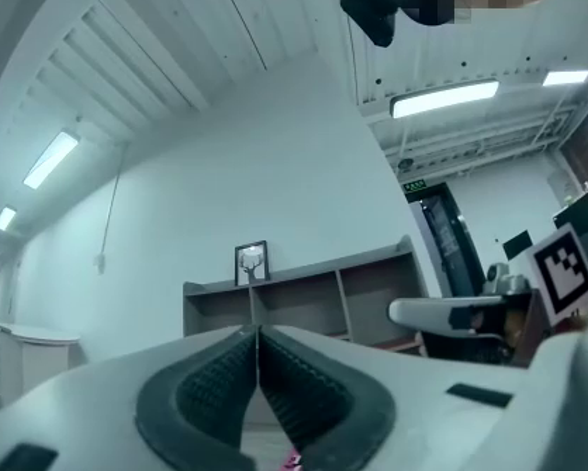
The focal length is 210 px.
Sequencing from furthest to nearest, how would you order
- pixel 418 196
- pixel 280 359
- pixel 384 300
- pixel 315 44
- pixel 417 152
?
1. pixel 418 196
2. pixel 417 152
3. pixel 315 44
4. pixel 384 300
5. pixel 280 359

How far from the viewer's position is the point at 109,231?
128.3 cm

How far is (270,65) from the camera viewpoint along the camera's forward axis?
1.385 m

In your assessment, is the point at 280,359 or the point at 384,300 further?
the point at 384,300

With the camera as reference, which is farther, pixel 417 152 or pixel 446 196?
pixel 446 196

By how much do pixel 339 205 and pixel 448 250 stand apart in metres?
3.664

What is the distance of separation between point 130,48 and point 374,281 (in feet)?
6.845

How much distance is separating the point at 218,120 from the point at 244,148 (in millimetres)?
429

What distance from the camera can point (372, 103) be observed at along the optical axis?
1899mm

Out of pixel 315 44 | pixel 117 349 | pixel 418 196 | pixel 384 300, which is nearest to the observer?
pixel 384 300

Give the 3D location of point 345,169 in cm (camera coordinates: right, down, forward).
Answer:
(24.2, -30.0, 95.6)

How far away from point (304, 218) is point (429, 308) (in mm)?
779

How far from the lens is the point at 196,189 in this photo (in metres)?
1.153

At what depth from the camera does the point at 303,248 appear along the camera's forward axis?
88.7 cm

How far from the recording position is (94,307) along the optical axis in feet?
3.545

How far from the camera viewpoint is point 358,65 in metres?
1.508

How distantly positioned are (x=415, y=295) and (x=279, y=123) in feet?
3.617

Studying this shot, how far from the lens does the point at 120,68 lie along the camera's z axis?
989 mm

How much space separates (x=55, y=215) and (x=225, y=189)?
2.907 metres

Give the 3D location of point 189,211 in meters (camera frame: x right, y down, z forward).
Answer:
(-0.598, -0.134, 1.112)

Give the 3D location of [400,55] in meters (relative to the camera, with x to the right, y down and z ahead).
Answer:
(1.002, -1.521, 1.444)

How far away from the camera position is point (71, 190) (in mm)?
1830

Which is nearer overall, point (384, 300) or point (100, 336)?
point (384, 300)
